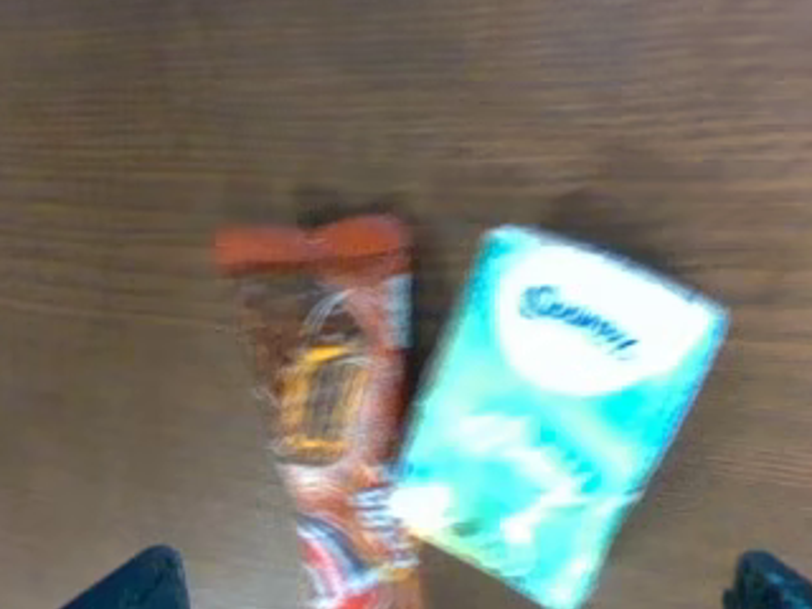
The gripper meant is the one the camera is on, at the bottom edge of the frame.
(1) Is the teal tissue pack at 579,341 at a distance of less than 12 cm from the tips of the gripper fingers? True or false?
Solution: True
